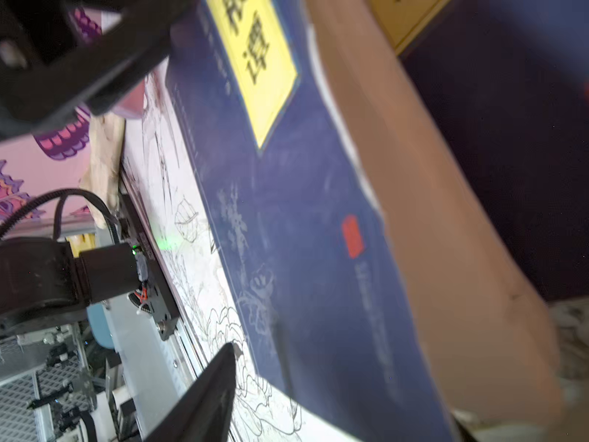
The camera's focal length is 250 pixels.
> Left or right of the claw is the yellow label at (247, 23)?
The answer is left.
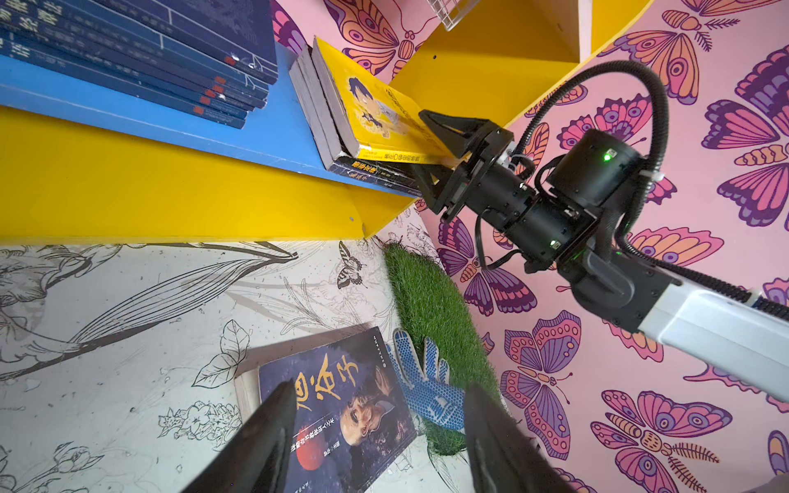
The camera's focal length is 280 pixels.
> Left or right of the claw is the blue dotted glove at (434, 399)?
The answer is right.
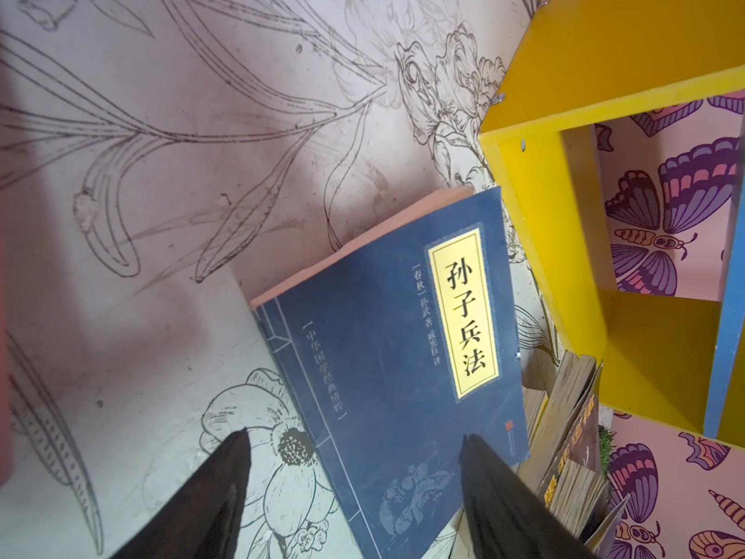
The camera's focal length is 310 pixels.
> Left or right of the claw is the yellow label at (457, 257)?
The answer is right.
